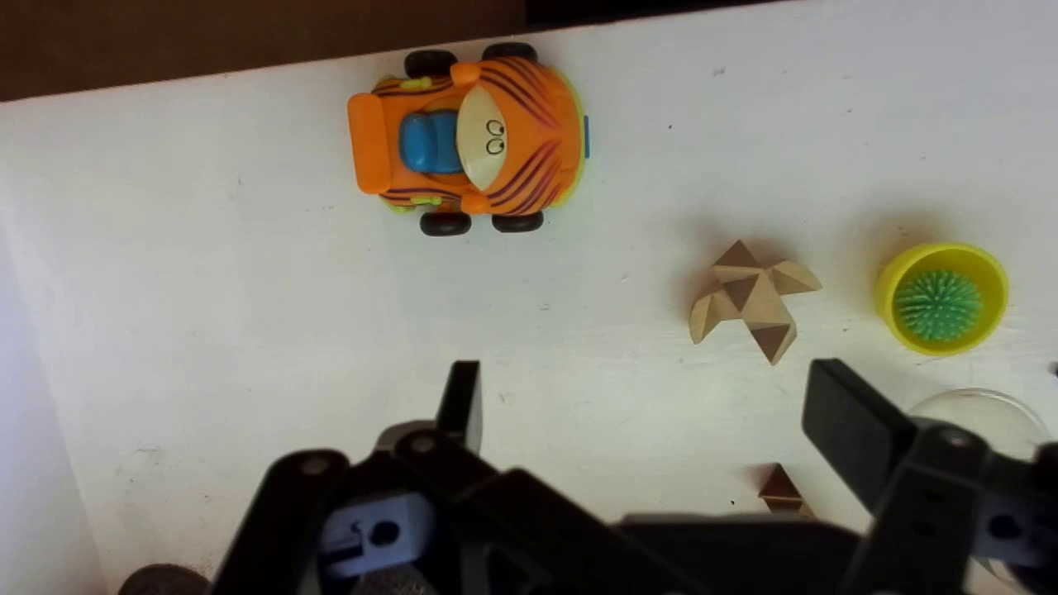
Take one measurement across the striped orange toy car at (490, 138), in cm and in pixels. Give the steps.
Real span ~ 12.9 cm
Edges: (353, 151), (587, 130)
Span in pixels = sqrt((587 - 353)**2 + (151 - 130)**2) = 235 px
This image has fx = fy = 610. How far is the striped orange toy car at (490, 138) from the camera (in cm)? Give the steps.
Distance = focal length * real span / span in pixels = 610 * 12.9 / 235 = 33.5 cm
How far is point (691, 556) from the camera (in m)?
0.09
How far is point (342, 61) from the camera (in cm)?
36.5
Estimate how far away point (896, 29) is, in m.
0.32
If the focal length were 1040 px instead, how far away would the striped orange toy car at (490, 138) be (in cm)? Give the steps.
Distance = focal length * real span / span in pixels = 1040 * 12.9 / 235 = 57.1 cm
